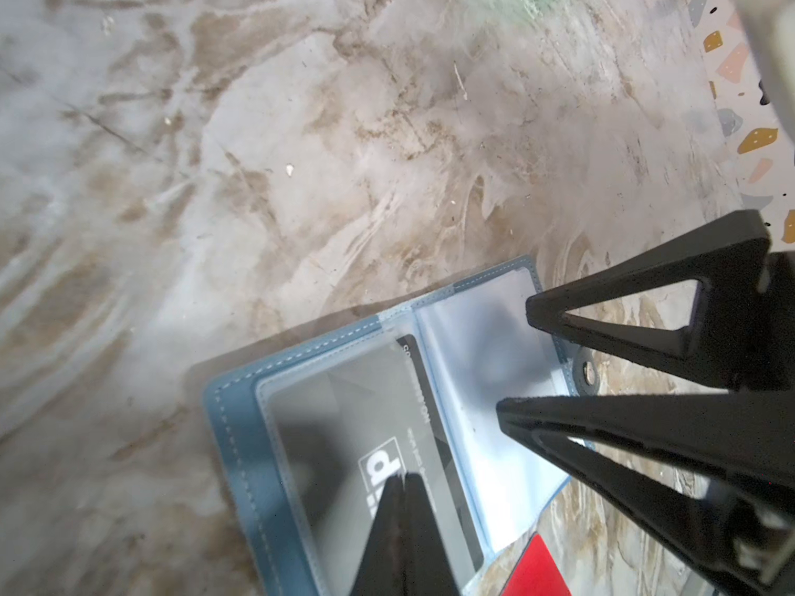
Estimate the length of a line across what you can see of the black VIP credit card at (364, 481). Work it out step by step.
Actual size ≈ 5.8 cm
Opposite edges: (300, 502), (451, 455)
Apparent size = √((451 - 300)² + (502 - 455)²) = 158 px
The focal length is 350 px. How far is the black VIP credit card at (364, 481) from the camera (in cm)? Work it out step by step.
Depth = focal length × actual size / apparent size = 350 × 5.8 / 158 = 12.8 cm
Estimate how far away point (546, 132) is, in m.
0.222
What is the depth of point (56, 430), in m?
0.082
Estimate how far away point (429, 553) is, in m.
0.068
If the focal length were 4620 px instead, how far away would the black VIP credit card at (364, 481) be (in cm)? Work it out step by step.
Depth = focal length × actual size / apparent size = 4620 × 5.8 / 158 = 169.6 cm
